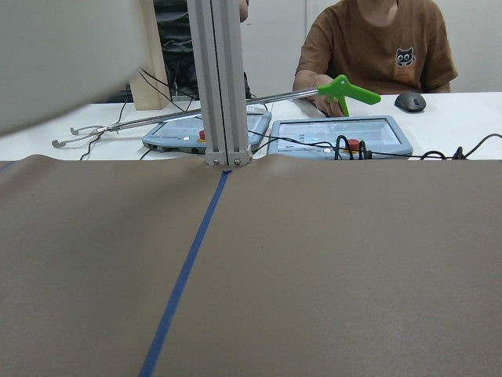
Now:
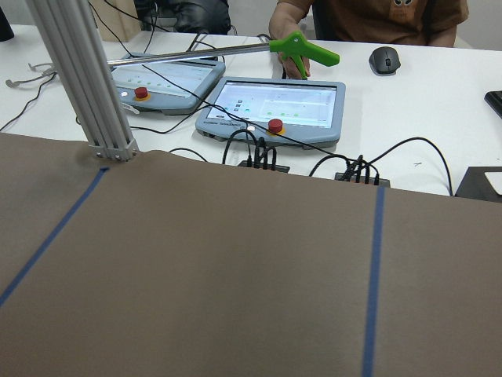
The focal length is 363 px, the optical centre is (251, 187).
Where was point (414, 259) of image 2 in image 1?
out of view
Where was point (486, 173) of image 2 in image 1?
out of view
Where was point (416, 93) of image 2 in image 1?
[452, 121]
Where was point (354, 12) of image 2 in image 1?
[362, 76]
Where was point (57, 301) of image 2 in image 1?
[248, 272]
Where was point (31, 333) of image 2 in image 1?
[236, 301]
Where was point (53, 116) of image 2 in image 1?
hidden
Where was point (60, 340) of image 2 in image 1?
[275, 302]
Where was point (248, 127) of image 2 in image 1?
[324, 150]
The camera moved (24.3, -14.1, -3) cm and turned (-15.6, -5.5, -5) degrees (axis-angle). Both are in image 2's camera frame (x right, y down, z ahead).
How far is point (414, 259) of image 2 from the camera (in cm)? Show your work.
In image 1: out of view, so can't triangulate
Depth: about 41.4 cm
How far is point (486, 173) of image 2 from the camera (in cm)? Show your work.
In image 1: out of view, so can't triangulate
Depth: about 55.0 cm
